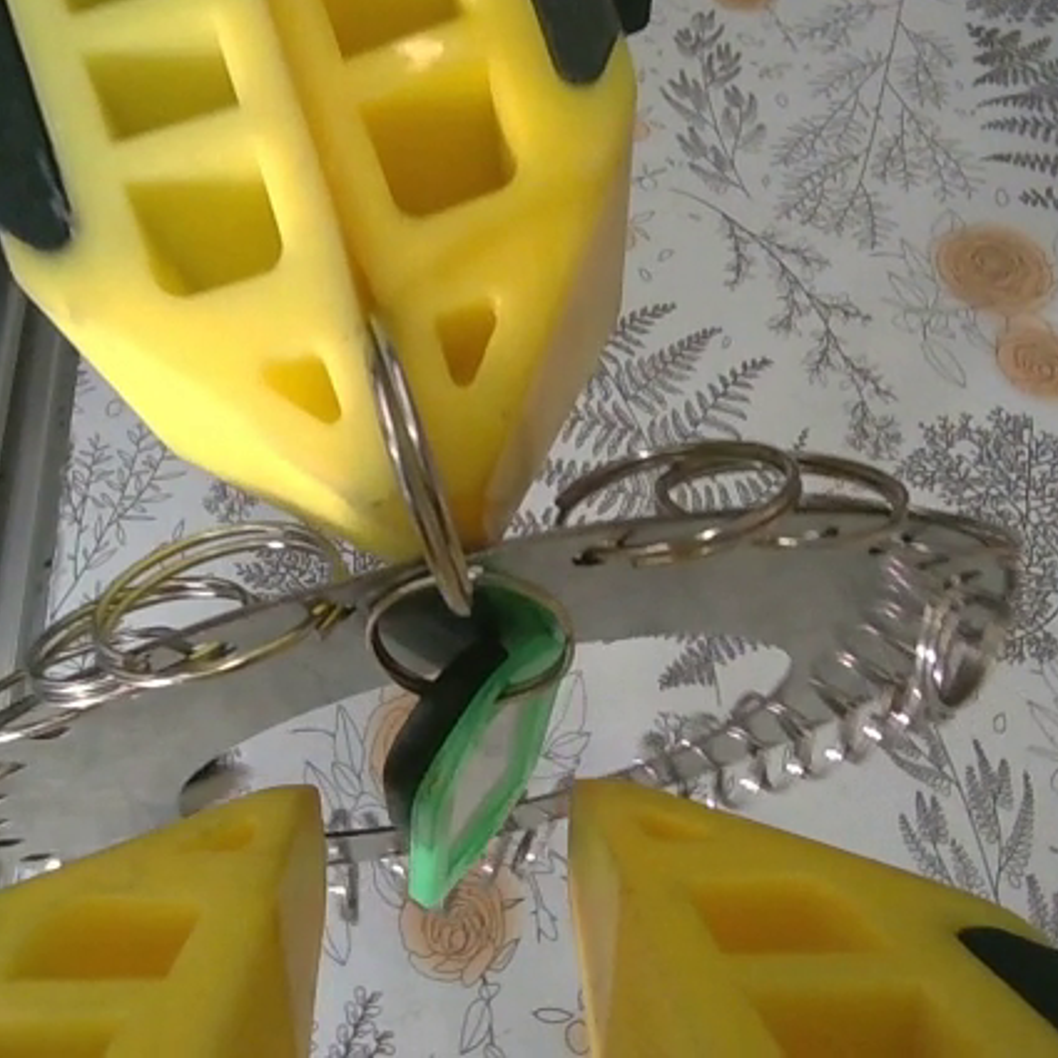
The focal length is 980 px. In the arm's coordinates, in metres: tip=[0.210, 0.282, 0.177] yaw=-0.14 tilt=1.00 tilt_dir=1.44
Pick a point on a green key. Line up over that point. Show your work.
Green key: at (479, 720)
Going straight down, the gripper lands at: (447, 830)
Error right in the image ≈ 0.004 m
Error up in the image ≈ 0.008 m
Image right, in the arm's axes = (cos(yaw), sin(yaw)) = (cos(-0.14), sin(-0.14)) = (0.990, -0.140)
Image up, in the arm's axes = (-sin(yaw), cos(yaw)) = (0.140, 0.990)
Move = error right × image right + error up × image up = 0.004 × (0.990, -0.140) + 0.008 × (0.140, 0.990) = (0.005, 0.007) m
New position = tip + move = (0.210, 0.282) + (0.005, 0.007) = (0.215, 0.289) m
Length of the move = √(0.005² + 0.007²) = 0.009 m
Already lined up (within 0.02 m)? 0.009 < 0.02, so yes
